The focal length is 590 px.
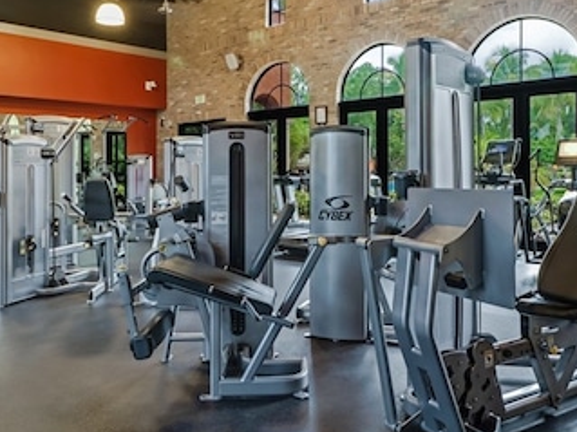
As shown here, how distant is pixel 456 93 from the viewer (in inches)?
157

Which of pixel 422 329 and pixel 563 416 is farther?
pixel 563 416

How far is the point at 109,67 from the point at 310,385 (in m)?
10.9

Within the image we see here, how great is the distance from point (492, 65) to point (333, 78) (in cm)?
288

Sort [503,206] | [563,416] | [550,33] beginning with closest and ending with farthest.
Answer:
[503,206], [563,416], [550,33]

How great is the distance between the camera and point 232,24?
12163 mm

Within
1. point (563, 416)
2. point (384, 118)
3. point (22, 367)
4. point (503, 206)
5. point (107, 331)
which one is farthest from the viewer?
point (384, 118)

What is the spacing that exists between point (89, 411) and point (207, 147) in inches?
63.6

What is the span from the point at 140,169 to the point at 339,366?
8388mm

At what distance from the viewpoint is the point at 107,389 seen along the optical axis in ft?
11.4

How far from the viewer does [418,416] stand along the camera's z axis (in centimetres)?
285

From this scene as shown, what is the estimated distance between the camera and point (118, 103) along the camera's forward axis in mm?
12937

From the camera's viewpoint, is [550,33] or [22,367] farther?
[550,33]

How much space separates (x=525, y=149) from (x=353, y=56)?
3.35 metres

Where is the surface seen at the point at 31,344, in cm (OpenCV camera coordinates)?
(-182, 90, 436)

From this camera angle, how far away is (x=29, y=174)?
5804mm

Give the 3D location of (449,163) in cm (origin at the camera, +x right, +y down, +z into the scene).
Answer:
(108, -36, 393)

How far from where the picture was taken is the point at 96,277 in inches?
263

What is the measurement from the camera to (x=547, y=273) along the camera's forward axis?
3.03 m

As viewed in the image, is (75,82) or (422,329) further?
(75,82)

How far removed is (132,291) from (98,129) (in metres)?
9.74

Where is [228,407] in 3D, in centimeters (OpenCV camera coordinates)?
(-31, 99, 317)

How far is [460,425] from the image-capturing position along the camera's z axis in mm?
2519
